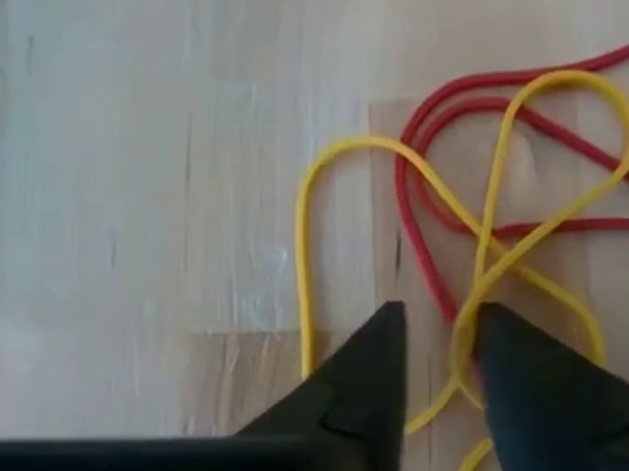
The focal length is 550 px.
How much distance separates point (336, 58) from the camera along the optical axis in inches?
4.72

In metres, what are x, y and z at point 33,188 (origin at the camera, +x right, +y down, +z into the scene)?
(-0.064, -0.011, 0.137)

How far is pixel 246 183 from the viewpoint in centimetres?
12.3

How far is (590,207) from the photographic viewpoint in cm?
10.3

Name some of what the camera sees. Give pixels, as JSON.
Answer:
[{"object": "yellow band", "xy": [524, 175]}]

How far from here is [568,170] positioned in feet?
0.344

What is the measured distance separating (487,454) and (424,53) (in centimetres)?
8.4

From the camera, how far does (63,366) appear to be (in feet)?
0.430

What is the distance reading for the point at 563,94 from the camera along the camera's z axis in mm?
106

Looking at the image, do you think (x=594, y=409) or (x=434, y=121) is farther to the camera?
(x=434, y=121)

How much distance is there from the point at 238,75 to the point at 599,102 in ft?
0.255

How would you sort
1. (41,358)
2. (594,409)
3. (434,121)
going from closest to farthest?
(594,409) < (434,121) < (41,358)

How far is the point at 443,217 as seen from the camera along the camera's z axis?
0.111 metres

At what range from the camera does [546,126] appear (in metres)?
0.106

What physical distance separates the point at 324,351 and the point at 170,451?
0.264 ft

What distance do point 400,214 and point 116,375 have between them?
7.2 centimetres

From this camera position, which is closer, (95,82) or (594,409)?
(594,409)

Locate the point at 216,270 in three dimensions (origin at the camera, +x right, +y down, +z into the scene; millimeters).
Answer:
(-21, 7, 123)
